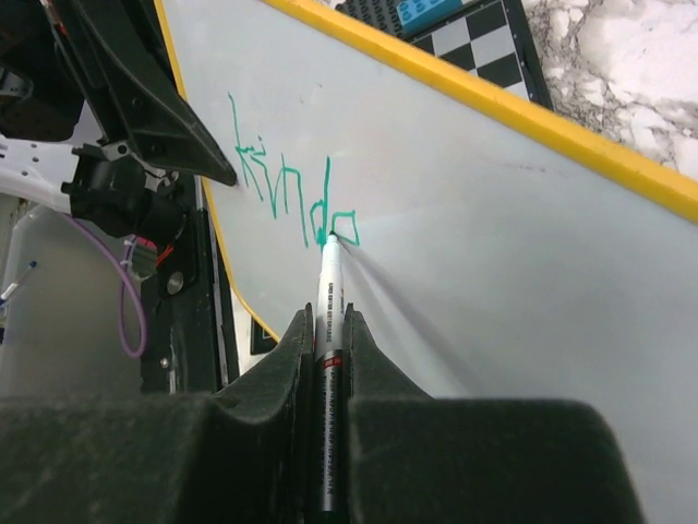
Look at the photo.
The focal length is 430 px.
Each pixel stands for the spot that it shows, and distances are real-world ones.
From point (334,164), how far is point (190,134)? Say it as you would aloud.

five inches

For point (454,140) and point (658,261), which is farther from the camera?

point (454,140)

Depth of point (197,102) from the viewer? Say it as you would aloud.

nine inches

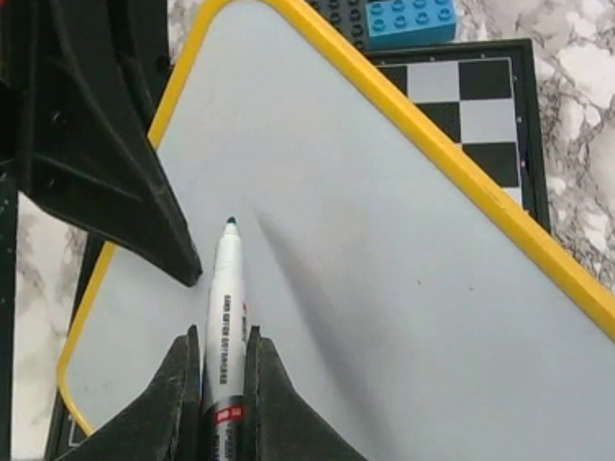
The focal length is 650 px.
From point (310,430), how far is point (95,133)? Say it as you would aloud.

seven inches

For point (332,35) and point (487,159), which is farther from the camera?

point (487,159)

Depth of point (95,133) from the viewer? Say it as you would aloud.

nine inches

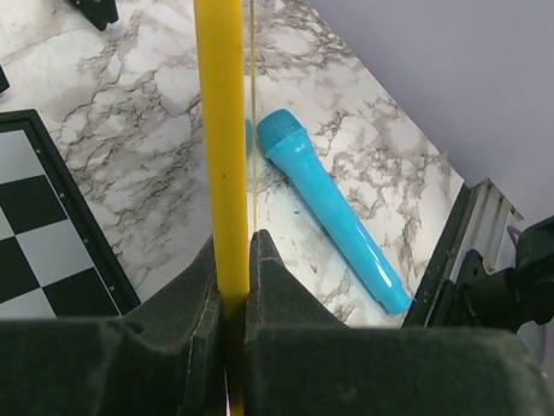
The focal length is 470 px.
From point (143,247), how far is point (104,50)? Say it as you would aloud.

eight inches

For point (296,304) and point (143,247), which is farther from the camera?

point (143,247)

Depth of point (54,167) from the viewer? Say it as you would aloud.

twelve inches

